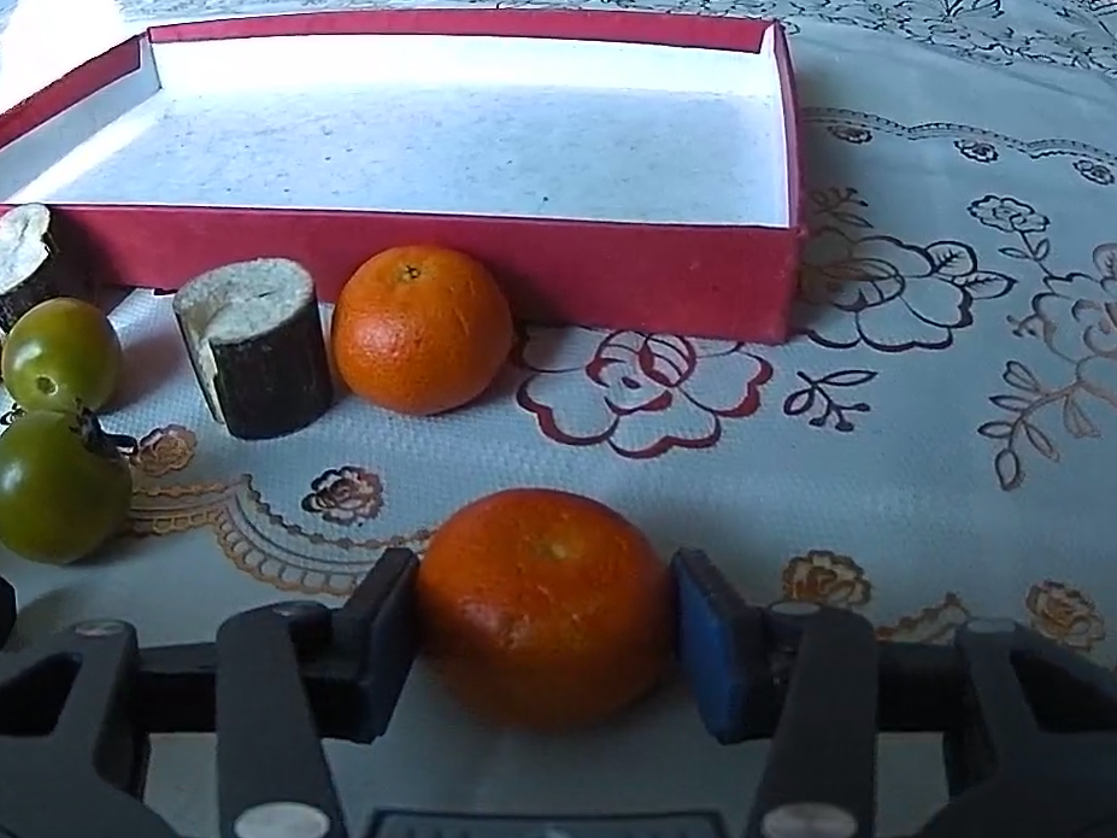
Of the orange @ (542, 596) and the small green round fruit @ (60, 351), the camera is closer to the orange.
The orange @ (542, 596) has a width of 0.04 m.
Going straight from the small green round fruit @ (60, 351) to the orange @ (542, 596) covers 0.15 m.
